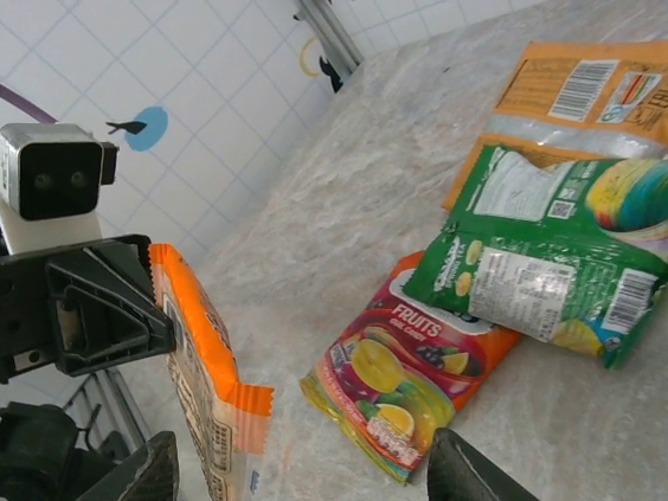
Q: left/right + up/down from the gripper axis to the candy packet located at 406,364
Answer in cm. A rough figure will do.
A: right: 8 cm, down: 12 cm
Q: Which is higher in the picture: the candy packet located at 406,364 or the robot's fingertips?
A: the candy packet located at 406,364
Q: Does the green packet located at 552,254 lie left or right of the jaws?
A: right
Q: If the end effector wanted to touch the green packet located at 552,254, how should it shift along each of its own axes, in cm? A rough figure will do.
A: right: 15 cm, down: 3 cm, forward: 20 cm
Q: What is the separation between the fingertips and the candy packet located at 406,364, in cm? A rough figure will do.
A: 25 cm
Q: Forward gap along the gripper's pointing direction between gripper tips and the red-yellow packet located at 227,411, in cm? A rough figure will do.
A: 4 cm
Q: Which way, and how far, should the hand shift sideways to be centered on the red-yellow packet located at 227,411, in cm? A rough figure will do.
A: left: 2 cm
